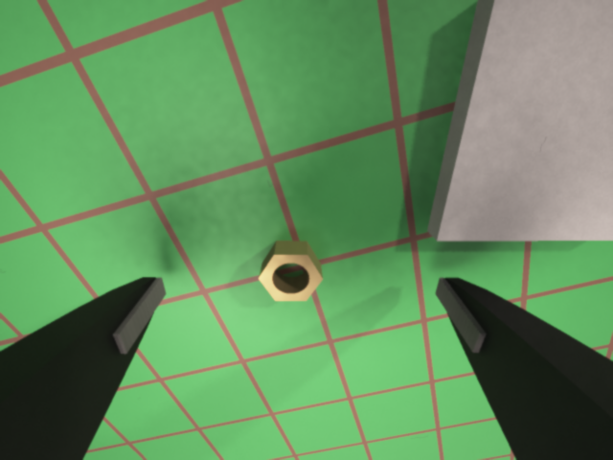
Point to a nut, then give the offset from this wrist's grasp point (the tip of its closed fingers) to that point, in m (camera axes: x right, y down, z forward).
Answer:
(290, 284), offset (-0.004, 0.001, 0.005)

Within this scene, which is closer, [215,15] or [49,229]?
[215,15]

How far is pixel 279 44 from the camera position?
76 millimetres

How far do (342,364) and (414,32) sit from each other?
0.424 ft

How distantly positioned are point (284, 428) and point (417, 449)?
0.264ft

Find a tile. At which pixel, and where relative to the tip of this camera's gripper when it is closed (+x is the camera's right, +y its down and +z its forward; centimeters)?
(531,126), offset (6.5, -4.9, -2.1)

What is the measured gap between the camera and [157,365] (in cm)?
12.8

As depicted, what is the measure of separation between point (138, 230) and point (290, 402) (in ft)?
0.36

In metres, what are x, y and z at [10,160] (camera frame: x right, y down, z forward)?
(-0.092, -0.022, 0.087)

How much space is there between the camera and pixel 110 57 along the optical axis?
0.08m

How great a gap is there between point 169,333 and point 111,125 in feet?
0.28

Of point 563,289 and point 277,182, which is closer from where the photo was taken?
point 277,182

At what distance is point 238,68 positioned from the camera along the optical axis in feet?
0.26

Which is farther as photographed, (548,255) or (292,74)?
(548,255)

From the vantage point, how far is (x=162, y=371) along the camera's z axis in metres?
0.13

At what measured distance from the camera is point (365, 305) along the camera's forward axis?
0.381 feet

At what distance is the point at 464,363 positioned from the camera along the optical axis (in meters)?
0.13

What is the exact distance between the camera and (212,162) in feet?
0.29

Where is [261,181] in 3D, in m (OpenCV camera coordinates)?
(-0.015, -0.016, 0.092)
